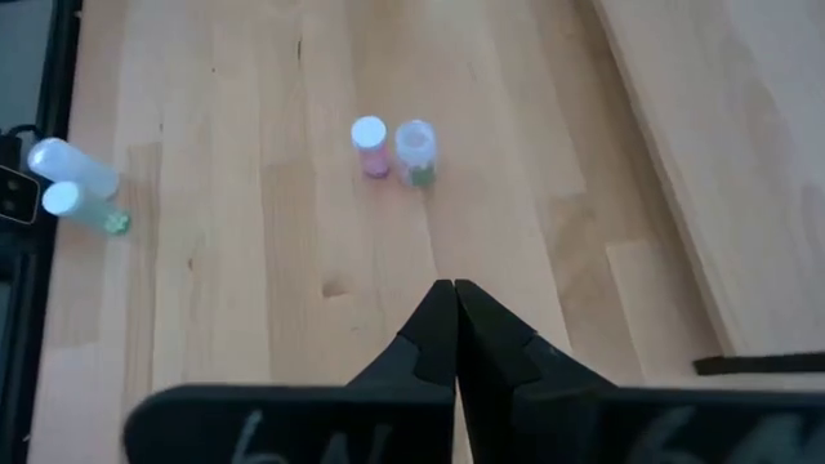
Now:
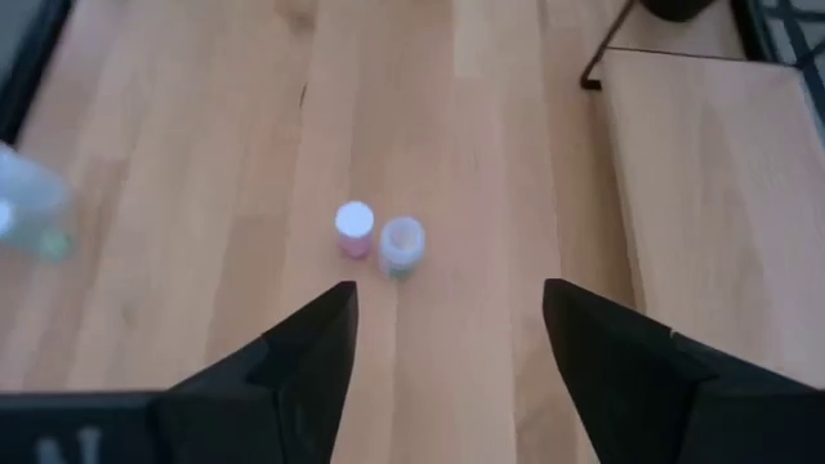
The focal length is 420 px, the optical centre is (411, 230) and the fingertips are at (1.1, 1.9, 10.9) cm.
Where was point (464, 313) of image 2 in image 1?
[489, 205]
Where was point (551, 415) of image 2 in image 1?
[588, 278]
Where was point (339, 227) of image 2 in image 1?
[355, 140]
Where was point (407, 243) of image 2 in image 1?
[419, 141]
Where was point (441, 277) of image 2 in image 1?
[460, 177]
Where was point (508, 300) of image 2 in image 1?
[528, 186]
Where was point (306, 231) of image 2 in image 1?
[329, 165]
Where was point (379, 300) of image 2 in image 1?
[408, 212]
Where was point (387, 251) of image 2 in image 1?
[403, 154]
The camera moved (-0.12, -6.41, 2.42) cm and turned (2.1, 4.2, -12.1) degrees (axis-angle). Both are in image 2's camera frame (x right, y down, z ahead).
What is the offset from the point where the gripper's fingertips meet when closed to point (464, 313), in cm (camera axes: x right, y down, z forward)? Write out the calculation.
Same point in image 1: (489, 205)
Lens distortion: small
Corrected for the turn = (489, 205) rotated by (-2.1, -4.2, 12.1) degrees = (460, 234)
Disparity in y = 234 − 313 = -79 px
Pixels from centre = 234 − 230 = 4 px
Depth = (focal length × move down − pixels from centre × move ahead) / disparity = (420 × (-6.41) − 4 × 2.42) / (-79) = (-2692.2 − 9.68) / (-79) = -2701.88 / (-79) = 34.2 cm
Right of the camera = (x − centre x) × depth / focal length = (464 − 411) × 34.2 / 420 = 4.3 cm
Down from the camera = (y − centre y) × depth / focal length = (313 − 230) × 34.2 / 420 = 6.8 cm
From the fingertips = (right, down, depth) − fingertips = (4.3, 6.8, 34.2) − (1.1, 1.9, 10.9) = (3.2, 4.9, 23.3) cm
Would closing now pinch that exact spot? no
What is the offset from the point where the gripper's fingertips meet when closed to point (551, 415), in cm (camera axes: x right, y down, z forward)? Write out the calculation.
Same point in image 1: (588, 278)
Lens distortion: small
Corrected for the turn = (588, 278) rotated by (-2.1, -4.2, 12.1) degrees = (539, 324)
Disparity in y = 324 − 415 = -91 px
Pixels from centre = 324 − 230 = 94 px
Depth = (focal length × move down − pixels from centre × move ahead) / disparity = (420 × (-6.41) − 94 × 2.42) / (-91) = (-2692.2 − 227.48) / (-91) = -2919.68 / (-91) = 32.1 cm
Right of the camera ≈ 10.8 cm
Down from the camera ≈ 14.3 cm
From the fingertips = (right, down, depth) − fingertips = (10.8, 14.3, 32.1) − (1.1, 1.9, 10.9) = (9.7, 12.4, 21.2) cm
Would closing now pinch that exact spot? no
